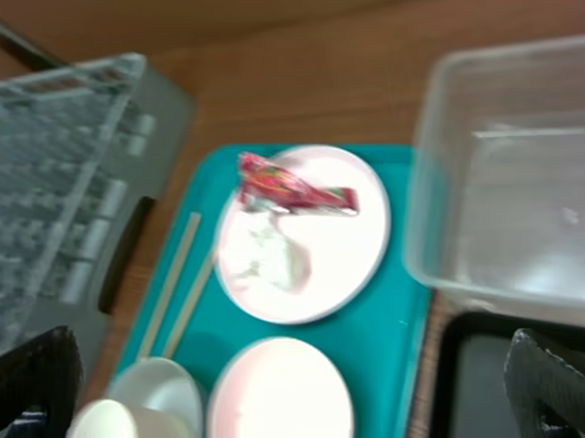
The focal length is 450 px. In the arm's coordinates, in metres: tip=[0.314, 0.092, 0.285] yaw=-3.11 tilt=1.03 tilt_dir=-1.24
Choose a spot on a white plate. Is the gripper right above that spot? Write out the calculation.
White plate: pixel (282, 397)
Spot straight below the gripper: (468, 421)
Error right in the picture ≈ -0.138 m
Error up in the picture ≈ 0.018 m
Picture right, in the arm's axes = (cos(yaw), sin(yaw)) = (cos(-3.11), sin(-3.11)) = (-1.000, -0.032)
Picture up, in the arm's axes = (-sin(yaw), cos(yaw)) = (0.032, -1.000)
Move = error right · picture right + error up · picture up = -0.138 · (-1.000, -0.032) + 0.018 · (0.032, -1.000) = (0.139, -0.014) m
Goal = tip + move = (0.314, 0.092) + (0.139, -0.014) = (0.453, 0.078) m
Distance to move = √(0.139² + (-0.014)²) = 0.140 m
Lined up (within 0.02 m)? 0.140 ≥ 0.02, so no
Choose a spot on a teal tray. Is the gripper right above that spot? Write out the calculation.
Teal tray: pixel (370, 335)
Spot straight below the gripper: (468, 421)
Error right in the picture ≈ -0.068 m
Error up in the picture ≈ 0.066 m
Picture right, in the arm's axes = (cos(yaw), sin(yaw)) = (cos(-3.11), sin(-3.11)) = (-1.000, -0.032)
Picture up, in the arm's axes = (-sin(yaw), cos(yaw)) = (0.032, -1.000)
Move = error right · picture right + error up · picture up = -0.068 · (-1.000, -0.032) + 0.066 · (0.032, -1.000) = (0.070, -0.064) m
Goal = tip + move = (0.314, 0.092) + (0.070, -0.064) = (0.384, 0.028) m
Distance to move = √(0.070² + (-0.064)²) = 0.095 m
Lined up (within 0.02 m)? 0.095 ≥ 0.02, so no
